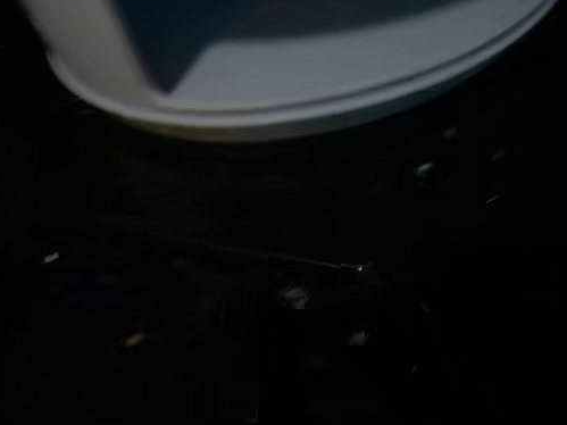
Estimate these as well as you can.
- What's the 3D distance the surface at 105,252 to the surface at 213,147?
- Approx. 5.4 centimeters
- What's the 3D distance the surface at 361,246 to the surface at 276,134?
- Approx. 5.5 centimeters
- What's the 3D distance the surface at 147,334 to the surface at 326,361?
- Approx. 5.9 centimeters
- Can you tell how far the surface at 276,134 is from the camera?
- Approx. 16.4 centimeters
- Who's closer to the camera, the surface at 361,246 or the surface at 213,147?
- The surface at 361,246
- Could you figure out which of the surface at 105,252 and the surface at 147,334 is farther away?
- The surface at 105,252
